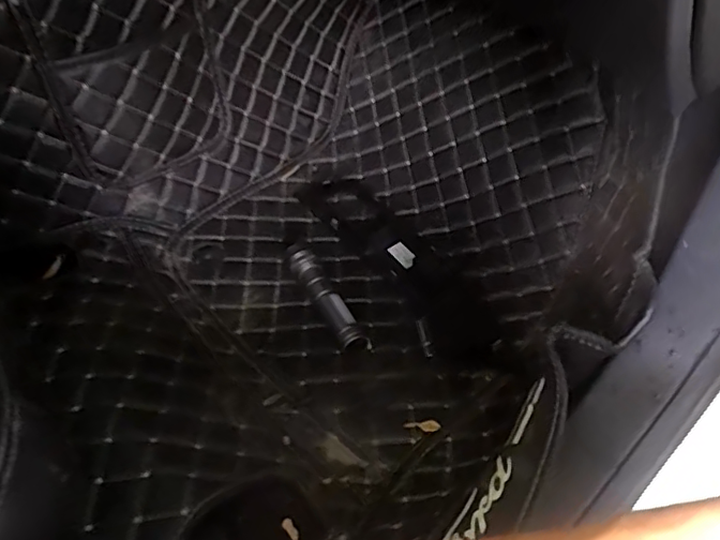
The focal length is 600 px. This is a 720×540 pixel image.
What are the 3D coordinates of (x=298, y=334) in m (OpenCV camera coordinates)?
(-0.066, 0.071, 0.661)

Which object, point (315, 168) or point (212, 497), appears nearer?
point (212, 497)

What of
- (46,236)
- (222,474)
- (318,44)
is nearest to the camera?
(222,474)

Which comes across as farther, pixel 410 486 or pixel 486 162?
pixel 486 162

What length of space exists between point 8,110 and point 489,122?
0.51 metres

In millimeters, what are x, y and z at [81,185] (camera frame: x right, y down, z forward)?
(-289, -88, 649)

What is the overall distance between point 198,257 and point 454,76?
404 millimetres

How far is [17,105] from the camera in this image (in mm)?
548

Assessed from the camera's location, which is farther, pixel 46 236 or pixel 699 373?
pixel 46 236

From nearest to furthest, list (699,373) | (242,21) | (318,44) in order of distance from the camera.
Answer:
(699,373), (242,21), (318,44)

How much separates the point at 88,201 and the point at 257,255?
19.1 centimetres

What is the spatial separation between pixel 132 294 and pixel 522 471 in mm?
446

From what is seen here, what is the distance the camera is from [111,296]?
0.65 meters

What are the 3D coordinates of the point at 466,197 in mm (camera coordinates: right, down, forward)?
(137, -93, 756)

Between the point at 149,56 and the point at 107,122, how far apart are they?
0.08m

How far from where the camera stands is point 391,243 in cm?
75.4

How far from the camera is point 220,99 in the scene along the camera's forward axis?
2.460ft

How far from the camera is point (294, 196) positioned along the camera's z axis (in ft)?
2.75

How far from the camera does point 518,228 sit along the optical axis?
28.26 inches

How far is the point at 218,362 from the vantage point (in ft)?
2.04

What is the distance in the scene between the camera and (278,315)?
26.83 inches

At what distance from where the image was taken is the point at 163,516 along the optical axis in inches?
17.97

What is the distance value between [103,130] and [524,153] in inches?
18.42
